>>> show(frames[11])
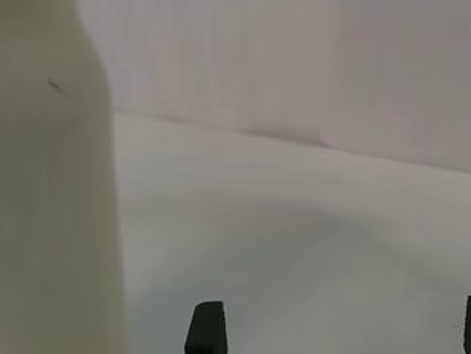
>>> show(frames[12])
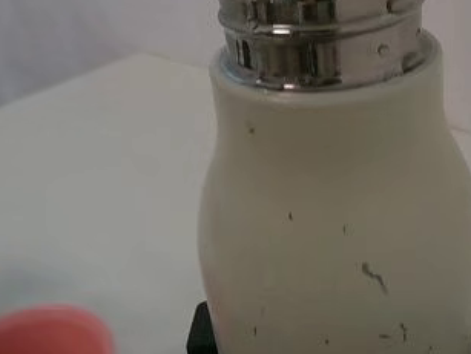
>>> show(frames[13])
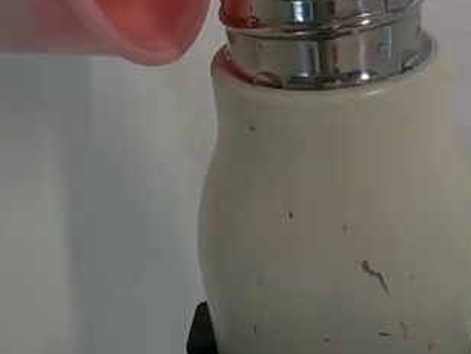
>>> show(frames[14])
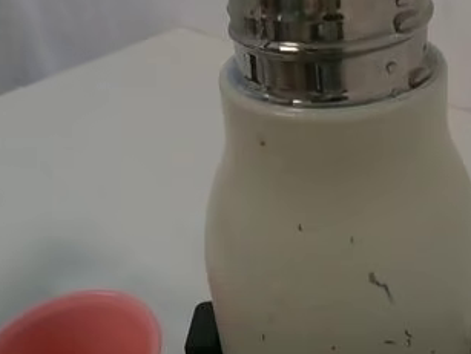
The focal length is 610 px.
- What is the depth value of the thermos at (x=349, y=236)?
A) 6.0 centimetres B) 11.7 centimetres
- B) 11.7 centimetres
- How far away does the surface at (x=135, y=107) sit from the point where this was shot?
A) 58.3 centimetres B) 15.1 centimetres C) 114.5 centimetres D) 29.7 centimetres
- A) 58.3 centimetres
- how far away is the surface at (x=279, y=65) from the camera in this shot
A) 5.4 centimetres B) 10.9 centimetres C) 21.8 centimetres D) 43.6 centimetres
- B) 10.9 centimetres
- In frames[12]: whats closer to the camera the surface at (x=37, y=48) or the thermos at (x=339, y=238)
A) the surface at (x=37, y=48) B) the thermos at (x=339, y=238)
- B) the thermos at (x=339, y=238)
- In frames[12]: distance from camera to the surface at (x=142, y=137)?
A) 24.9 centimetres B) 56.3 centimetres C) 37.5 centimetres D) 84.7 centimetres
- B) 56.3 centimetres
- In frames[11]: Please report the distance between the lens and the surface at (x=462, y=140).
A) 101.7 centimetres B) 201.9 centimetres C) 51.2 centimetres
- C) 51.2 centimetres
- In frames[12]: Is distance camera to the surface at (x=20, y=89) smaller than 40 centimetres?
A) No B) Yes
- A) No
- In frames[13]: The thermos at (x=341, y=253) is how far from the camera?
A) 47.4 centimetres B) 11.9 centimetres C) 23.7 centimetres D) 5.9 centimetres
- B) 11.9 centimetres
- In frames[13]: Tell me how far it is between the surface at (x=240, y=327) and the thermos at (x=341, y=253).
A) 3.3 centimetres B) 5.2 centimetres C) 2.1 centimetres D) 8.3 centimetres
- A) 3.3 centimetres
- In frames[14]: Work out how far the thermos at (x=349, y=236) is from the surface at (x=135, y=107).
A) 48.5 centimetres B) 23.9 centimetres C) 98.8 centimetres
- A) 48.5 centimetres
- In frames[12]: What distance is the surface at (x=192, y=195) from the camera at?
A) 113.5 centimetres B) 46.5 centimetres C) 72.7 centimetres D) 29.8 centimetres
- B) 46.5 centimetres
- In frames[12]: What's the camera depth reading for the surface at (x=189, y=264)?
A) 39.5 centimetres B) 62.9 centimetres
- A) 39.5 centimetres
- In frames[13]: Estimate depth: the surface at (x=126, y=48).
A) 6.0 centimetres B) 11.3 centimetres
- B) 11.3 centimetres
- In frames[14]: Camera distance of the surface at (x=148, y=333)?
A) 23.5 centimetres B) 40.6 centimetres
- A) 23.5 centimetres
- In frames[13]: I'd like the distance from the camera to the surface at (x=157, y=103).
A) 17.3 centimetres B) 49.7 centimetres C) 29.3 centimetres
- C) 29.3 centimetres
